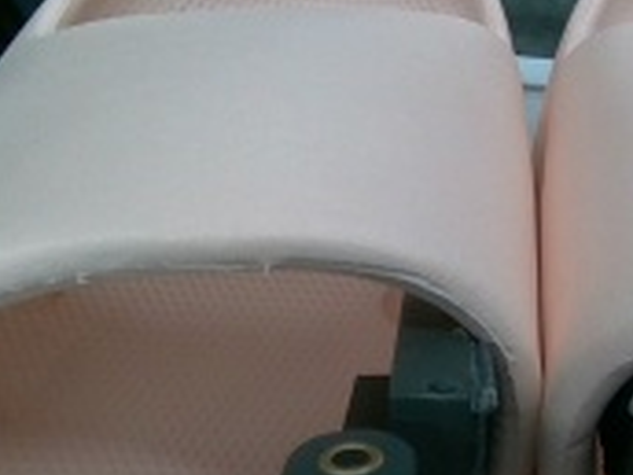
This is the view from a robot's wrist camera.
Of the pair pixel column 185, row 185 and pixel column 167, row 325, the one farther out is pixel column 167, row 325.
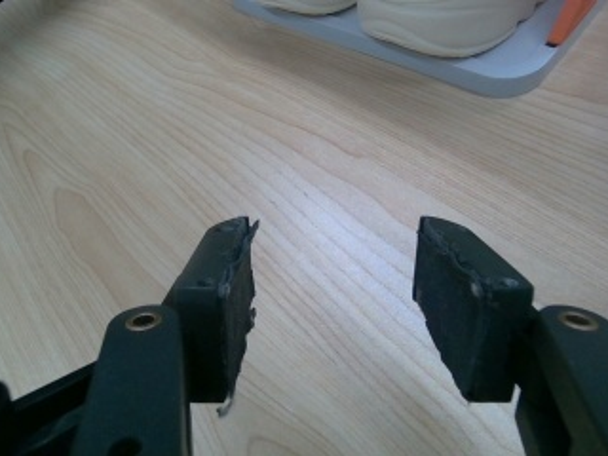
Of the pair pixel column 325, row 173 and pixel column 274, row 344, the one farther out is pixel column 325, row 173.
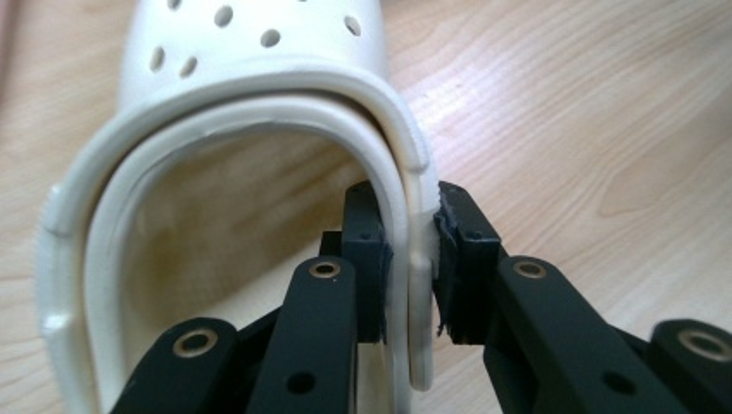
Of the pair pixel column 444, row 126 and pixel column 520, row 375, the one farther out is pixel column 444, row 126.
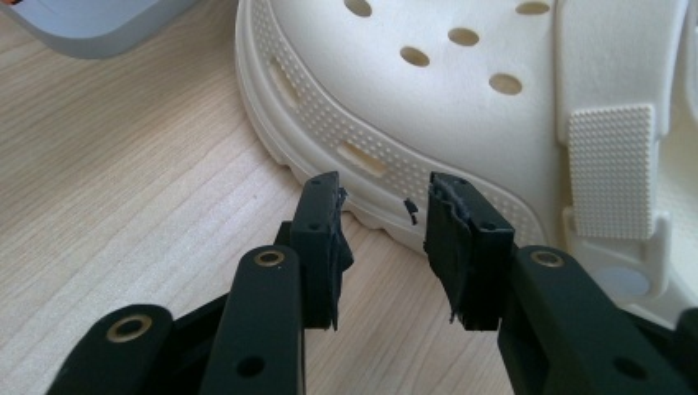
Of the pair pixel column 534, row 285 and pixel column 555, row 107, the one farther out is pixel column 555, row 107.
